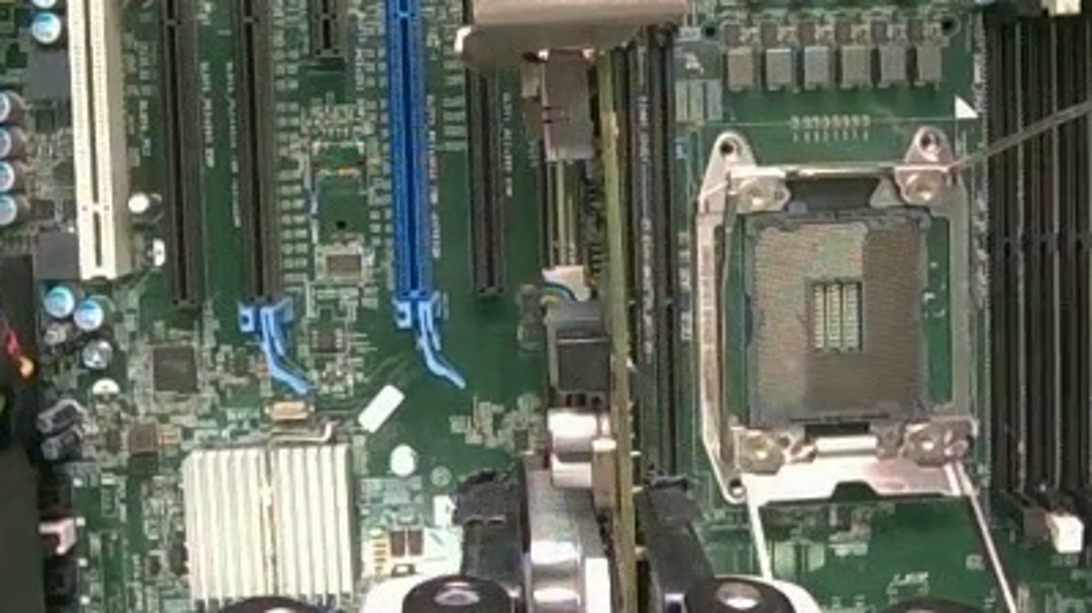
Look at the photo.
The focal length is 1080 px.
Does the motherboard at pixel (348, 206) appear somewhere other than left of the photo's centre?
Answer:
no
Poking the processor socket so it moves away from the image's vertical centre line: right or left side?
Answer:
left
